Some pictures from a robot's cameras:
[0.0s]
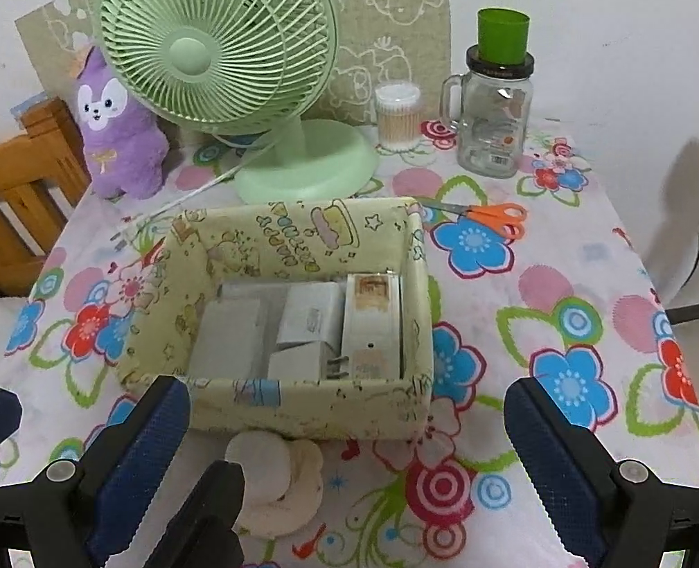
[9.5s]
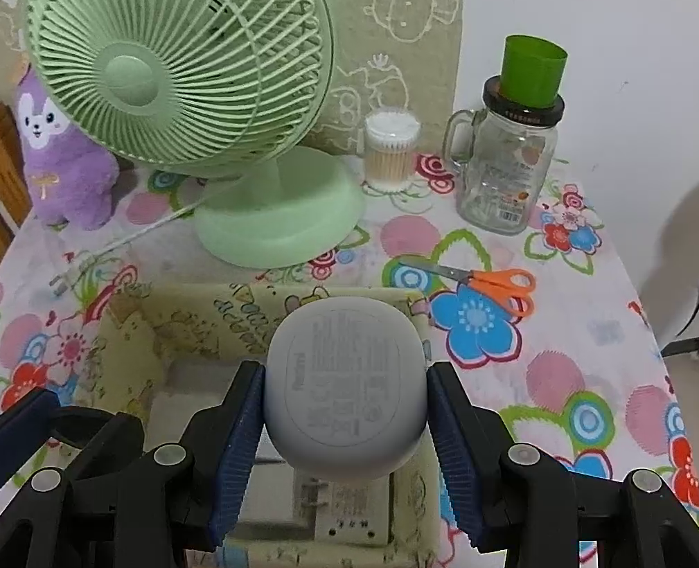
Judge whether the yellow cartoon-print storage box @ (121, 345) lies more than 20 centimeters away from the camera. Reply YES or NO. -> YES
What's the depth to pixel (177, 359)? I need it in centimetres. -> About 30.5 centimeters from the camera.
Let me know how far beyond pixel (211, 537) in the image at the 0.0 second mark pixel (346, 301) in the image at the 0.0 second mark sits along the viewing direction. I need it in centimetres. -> 26.5 centimeters more distance.
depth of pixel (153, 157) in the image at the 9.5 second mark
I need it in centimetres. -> Its depth is about 25.5 centimeters.
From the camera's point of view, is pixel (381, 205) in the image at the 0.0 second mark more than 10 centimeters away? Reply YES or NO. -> YES
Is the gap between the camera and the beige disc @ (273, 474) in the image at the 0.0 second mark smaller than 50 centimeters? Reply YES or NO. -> YES
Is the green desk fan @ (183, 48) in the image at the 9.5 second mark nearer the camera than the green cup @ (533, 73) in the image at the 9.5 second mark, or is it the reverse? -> The green desk fan, it seems.
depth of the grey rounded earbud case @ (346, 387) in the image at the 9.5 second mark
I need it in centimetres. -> The grey rounded earbud case @ (346, 387) in the image at the 9.5 second mark sits about 10.9 centimeters away.
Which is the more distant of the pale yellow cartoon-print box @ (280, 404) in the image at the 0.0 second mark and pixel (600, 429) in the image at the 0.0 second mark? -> Pixel (600, 429) in the image at the 0.0 second mark.
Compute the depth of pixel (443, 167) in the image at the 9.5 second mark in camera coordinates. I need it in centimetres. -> Looks like 47.3 centimeters.
